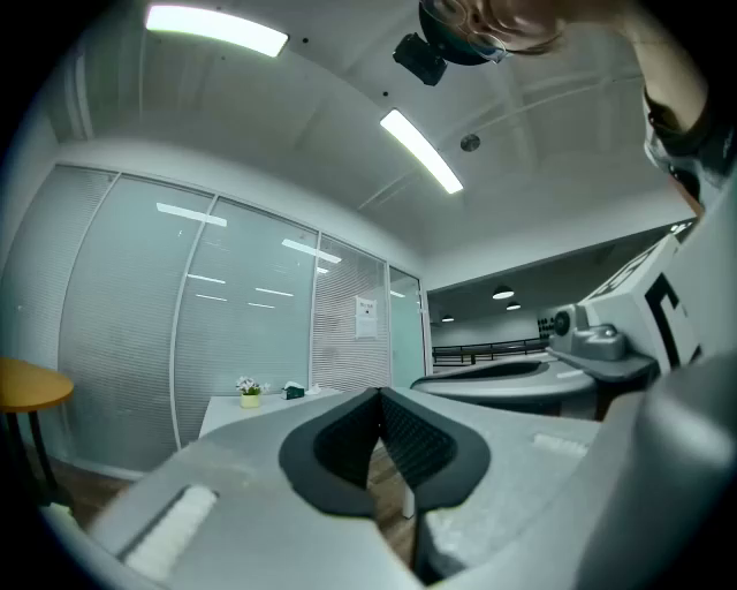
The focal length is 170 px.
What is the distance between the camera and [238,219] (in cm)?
119.0

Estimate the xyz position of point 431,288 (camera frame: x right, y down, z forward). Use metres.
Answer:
(1.025, -0.189, 2.871)

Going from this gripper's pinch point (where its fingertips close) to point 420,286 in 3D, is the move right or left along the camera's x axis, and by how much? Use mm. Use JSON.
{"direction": "right", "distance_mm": 836}

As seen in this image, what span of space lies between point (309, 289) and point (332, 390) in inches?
35.70

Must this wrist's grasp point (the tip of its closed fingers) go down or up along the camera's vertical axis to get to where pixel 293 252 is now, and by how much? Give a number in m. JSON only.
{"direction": "up", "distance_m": 0.488}

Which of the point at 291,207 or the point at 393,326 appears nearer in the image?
the point at 291,207

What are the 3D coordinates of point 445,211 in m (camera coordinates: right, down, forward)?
(1.325, -1.586, 2.787)

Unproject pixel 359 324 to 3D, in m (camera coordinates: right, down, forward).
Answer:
(-0.122, 0.269, 1.874)

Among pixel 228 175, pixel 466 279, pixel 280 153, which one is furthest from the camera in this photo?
pixel 466 279

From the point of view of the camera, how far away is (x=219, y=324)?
100.7 centimetres

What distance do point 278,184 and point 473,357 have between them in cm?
330.3

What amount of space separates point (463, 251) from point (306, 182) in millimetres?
2402

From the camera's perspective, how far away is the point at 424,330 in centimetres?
272.1

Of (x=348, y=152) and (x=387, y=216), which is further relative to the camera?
(x=387, y=216)

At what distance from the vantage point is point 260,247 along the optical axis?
4.281 feet

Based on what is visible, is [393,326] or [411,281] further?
[411,281]

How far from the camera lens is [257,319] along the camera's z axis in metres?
1.205

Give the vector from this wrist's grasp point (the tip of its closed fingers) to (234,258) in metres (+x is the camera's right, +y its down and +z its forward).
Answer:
(-1.083, -0.377, 1.035)

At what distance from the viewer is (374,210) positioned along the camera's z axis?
2.411 meters

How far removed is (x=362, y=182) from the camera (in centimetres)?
221.7

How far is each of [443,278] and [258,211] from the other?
2.654 metres

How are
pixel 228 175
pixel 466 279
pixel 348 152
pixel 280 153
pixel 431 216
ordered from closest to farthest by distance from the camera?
pixel 228 175, pixel 280 153, pixel 348 152, pixel 466 279, pixel 431 216

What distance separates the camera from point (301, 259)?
1.550 meters

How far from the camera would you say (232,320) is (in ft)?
3.520

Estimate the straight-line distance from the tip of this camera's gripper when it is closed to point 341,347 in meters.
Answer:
1.636

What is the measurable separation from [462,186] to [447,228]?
1.258 m

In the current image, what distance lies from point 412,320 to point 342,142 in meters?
2.586
